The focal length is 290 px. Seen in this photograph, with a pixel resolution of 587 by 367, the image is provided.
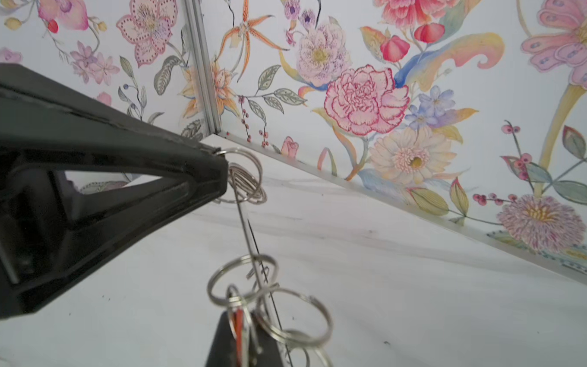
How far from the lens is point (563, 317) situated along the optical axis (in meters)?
0.44

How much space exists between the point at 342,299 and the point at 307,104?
38.7 cm

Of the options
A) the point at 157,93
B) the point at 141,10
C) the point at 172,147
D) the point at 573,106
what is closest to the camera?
the point at 172,147

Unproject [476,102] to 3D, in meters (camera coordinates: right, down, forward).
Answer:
(0.268, -0.118, 0.489)

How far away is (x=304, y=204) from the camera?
1.948 feet

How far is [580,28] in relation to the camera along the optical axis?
15.57 inches

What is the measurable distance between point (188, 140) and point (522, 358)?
45.9 centimetres

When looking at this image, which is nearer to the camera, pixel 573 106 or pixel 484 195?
pixel 573 106

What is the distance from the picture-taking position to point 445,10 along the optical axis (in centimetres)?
44.7

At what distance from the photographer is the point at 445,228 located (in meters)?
0.55

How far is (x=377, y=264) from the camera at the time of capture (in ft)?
1.61

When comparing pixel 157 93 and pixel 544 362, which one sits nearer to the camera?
pixel 544 362

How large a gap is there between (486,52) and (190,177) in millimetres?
493

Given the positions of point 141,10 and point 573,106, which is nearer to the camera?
point 573,106

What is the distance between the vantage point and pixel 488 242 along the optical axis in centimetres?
53.6

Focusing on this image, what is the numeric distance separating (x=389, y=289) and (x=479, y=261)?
0.15 meters

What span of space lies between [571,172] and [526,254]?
5.16 inches

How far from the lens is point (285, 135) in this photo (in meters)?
0.73

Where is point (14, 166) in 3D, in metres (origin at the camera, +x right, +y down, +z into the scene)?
(-0.071, -0.004, 0.061)

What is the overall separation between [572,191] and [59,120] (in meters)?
0.61

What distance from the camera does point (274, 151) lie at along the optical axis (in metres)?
0.78

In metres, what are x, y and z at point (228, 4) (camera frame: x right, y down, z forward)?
(-0.153, -0.394, 0.636)

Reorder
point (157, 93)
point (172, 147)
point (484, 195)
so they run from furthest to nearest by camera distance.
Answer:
point (157, 93) > point (484, 195) > point (172, 147)
